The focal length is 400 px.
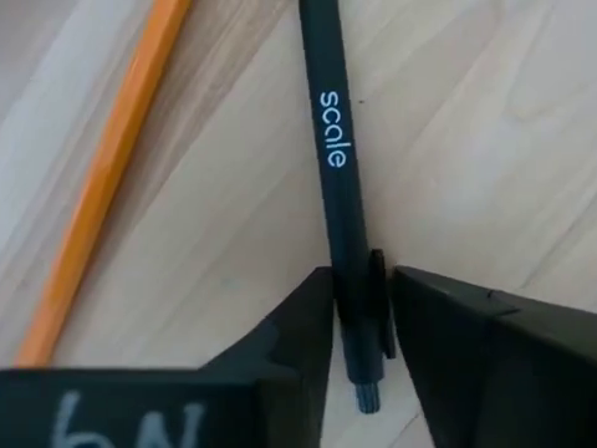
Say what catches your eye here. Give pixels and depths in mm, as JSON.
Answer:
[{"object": "black pen", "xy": [336, 187], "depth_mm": 95}]

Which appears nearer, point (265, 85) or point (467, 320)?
point (467, 320)

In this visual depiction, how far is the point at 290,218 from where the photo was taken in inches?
4.07

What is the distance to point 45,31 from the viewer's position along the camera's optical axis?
10.7cm

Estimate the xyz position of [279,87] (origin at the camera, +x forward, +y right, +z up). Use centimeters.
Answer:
(10.1, -0.5, 3.4)

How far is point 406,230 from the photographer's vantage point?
100 millimetres

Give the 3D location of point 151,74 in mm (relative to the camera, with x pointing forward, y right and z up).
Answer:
(101, -36, 36)

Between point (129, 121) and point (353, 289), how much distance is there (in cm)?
6.8

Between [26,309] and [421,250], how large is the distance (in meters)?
0.107

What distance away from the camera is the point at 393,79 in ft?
0.318

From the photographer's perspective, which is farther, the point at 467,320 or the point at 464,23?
the point at 464,23

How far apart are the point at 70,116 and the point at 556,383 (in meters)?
0.118

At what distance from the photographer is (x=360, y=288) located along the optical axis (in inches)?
3.82

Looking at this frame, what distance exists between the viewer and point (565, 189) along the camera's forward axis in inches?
3.71

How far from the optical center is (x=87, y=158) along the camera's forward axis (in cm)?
10.8

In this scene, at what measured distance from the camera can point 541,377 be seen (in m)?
0.046

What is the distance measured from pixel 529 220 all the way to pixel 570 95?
32 mm
